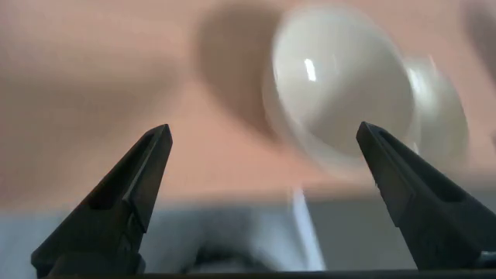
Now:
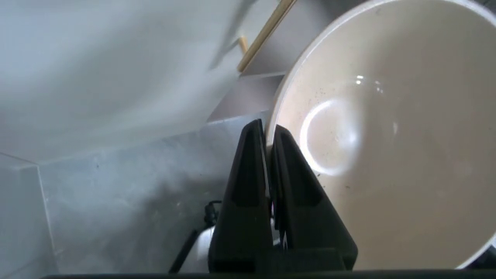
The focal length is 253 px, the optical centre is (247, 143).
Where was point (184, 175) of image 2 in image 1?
[189, 221]
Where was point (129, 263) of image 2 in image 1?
out of view
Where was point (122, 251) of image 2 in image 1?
out of view
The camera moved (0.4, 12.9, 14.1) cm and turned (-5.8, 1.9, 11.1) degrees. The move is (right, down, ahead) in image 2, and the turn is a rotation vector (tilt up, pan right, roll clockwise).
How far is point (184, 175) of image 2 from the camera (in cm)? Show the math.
Same point in image 1: (189, 221)
Lens distortion: small
Corrected for the turn = (189, 221) rotated by (5.8, -1.9, -11.1) degrees = (195, 205)
Disparity in y = 205 - 175 = 30 px
Pixels from centre = 205 - 143 = 62 px
Depth = (focal length × move down - pixels from centre × move ahead) / disparity = (253 × 12.9 - 62 × 14.1) / 30 = (3263.7 - 874.2) / 30 = 2389.5 / 30 = 79.7 cm
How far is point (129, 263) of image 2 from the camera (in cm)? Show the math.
Same point in image 1: out of view, so can't triangulate
Depth by eye ≈ 69.1 cm
